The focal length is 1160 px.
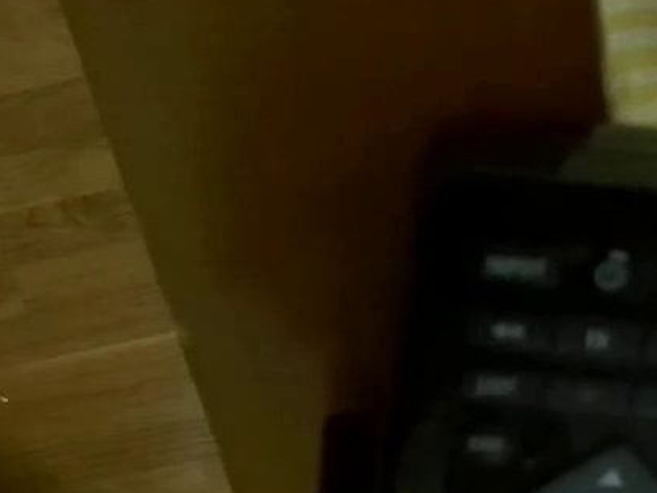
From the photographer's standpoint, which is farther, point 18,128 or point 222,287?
point 18,128

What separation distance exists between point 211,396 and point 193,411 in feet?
3.969

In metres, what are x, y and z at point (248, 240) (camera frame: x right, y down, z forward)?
(-0.011, -0.001, 0.161)

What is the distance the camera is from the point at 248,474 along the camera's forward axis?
0.184 meters

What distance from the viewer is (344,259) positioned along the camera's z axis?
0.161m

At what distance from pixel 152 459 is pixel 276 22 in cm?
130.3

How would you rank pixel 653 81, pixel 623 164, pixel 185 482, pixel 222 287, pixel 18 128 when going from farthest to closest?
1. pixel 185 482
2. pixel 18 128
3. pixel 653 81
4. pixel 222 287
5. pixel 623 164

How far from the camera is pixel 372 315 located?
0.165 metres

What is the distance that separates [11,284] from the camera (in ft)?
4.260

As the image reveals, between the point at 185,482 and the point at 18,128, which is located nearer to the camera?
the point at 18,128

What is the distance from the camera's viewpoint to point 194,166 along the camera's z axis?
156mm

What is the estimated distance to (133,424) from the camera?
4.523ft

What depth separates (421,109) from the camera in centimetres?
14.9

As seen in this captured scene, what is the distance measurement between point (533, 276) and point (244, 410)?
0.202ft

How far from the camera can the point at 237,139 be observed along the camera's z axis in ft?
0.505

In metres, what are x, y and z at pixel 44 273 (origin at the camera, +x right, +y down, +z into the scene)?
(-0.313, 0.031, 1.290)

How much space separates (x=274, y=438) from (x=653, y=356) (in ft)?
0.218

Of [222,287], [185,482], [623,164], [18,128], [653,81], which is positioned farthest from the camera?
[185,482]

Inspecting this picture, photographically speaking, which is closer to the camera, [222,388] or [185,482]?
[222,388]

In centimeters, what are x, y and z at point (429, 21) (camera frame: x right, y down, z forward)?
(1.2, -2.7, 14.4)

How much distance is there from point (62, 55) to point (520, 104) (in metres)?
1.076

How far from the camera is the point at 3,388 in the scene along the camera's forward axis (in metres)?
1.363

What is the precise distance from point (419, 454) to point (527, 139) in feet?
0.134
